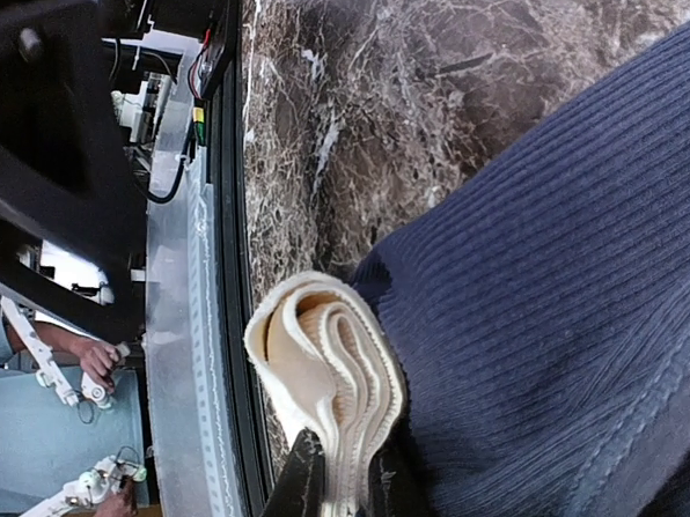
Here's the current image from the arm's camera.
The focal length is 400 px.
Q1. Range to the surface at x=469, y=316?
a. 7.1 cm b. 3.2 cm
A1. a

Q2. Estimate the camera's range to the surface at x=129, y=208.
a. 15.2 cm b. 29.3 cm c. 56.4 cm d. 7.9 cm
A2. d

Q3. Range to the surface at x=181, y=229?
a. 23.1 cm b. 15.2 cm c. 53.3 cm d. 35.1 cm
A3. d

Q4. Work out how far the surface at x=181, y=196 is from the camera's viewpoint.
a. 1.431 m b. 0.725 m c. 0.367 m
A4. c

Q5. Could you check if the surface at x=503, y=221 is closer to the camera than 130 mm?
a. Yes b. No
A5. a

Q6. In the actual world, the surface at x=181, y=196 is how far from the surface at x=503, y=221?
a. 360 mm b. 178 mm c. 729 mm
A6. a

